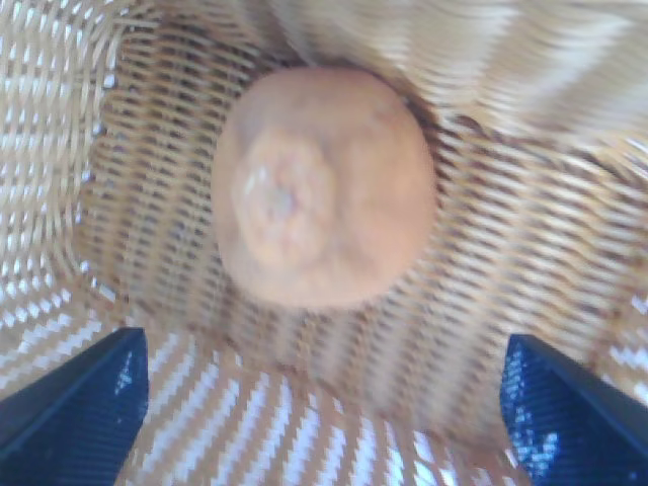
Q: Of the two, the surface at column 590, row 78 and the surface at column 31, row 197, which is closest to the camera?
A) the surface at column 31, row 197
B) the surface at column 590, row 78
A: B)
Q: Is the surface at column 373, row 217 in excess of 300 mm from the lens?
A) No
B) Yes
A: A)
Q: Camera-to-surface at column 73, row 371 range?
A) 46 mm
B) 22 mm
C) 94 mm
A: C)
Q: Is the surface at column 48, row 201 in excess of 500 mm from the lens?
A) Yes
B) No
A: B)
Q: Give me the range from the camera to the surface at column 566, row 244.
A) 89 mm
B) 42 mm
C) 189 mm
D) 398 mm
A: C)
